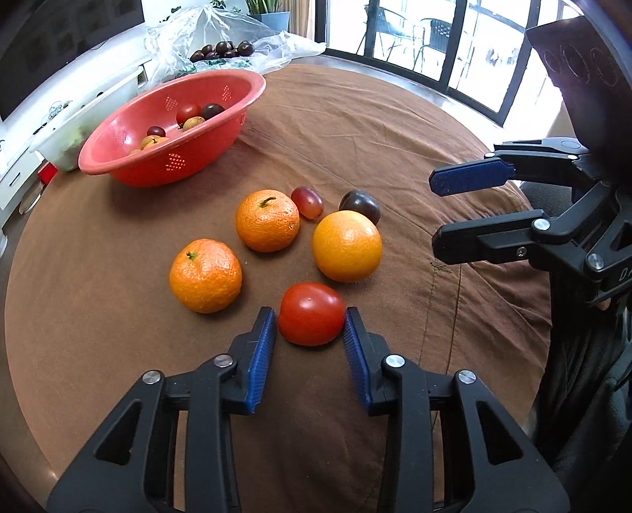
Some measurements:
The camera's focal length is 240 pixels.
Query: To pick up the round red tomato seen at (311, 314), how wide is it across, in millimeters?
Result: Roughly 31 mm
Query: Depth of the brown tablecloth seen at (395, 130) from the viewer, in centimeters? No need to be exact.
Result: Roughly 23 cm
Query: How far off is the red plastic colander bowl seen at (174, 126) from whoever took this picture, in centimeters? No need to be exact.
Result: Roughly 24 cm
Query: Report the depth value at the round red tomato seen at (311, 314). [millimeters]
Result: Roughly 105 mm
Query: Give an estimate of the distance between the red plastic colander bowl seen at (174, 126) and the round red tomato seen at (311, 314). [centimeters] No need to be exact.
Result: Roughly 28 cm
